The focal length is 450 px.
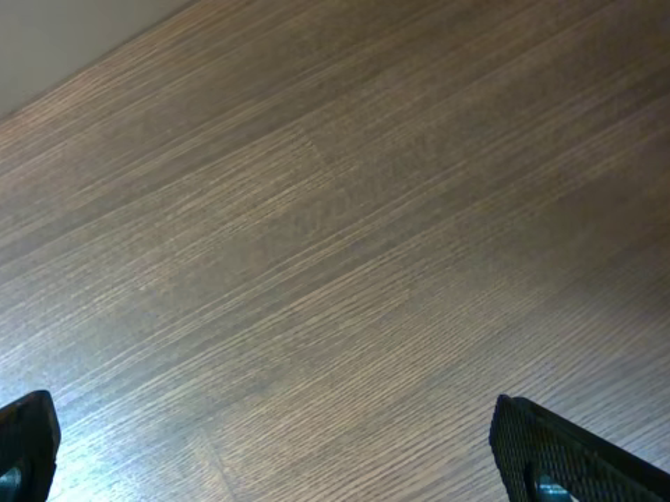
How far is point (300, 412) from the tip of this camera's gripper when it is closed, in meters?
0.219

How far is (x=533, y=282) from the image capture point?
322 mm

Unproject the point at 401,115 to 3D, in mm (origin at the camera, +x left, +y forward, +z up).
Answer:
(-49, 347, 103)

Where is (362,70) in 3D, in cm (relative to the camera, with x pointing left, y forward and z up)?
(-2.0, 35.5, 14.0)

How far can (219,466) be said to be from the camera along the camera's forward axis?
292 mm

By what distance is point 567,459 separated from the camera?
0.077 meters

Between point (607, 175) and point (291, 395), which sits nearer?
point (291, 395)

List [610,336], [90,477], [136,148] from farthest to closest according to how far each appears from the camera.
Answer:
[136,148] → [610,336] → [90,477]

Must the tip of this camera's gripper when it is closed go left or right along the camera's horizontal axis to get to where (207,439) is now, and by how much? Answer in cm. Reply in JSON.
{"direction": "left", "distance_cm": 7.5}

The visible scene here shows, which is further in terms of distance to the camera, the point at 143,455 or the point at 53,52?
the point at 53,52

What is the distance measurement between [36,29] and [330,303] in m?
0.280

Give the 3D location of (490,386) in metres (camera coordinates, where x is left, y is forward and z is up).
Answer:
(-0.100, 0.307, -0.089)

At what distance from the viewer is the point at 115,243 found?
322 millimetres

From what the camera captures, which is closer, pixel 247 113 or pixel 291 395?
pixel 291 395

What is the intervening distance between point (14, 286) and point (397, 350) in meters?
0.283

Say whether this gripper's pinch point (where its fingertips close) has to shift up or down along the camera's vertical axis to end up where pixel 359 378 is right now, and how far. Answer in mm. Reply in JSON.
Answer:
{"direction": "down", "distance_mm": 51}

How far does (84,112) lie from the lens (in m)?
0.343

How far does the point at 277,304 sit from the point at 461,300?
4.96 inches

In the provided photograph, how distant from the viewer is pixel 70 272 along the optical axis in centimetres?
31.7

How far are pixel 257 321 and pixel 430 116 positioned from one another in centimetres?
19.8

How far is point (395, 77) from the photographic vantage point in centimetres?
35.4

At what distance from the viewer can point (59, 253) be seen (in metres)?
0.319

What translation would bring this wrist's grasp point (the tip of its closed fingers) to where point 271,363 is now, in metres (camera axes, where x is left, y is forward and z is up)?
(0.033, 0.213, -0.042)

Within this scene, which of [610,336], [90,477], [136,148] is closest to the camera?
[90,477]

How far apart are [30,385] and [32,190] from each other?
5.83 inches

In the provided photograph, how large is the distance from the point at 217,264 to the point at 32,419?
24.4 centimetres

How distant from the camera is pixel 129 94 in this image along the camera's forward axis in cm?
34.7
